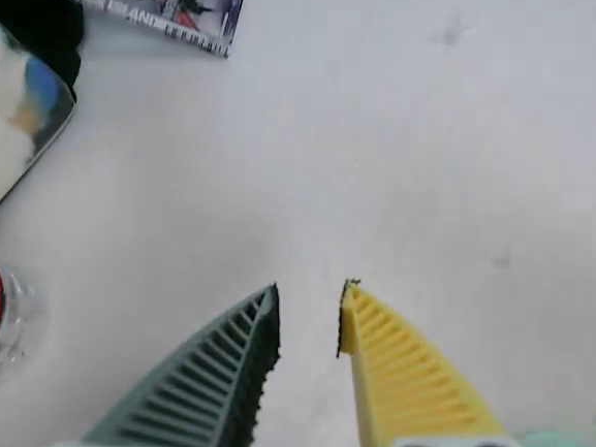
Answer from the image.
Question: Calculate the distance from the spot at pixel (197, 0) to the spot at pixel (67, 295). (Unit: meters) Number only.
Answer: 0.179

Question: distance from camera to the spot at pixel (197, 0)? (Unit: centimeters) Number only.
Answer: 27.5

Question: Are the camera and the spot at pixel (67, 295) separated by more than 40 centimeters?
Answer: Nope

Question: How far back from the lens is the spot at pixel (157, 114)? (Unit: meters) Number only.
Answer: 0.267

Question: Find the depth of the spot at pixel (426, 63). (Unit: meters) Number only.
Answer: 0.251

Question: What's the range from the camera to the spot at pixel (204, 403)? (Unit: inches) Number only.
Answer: 3.5

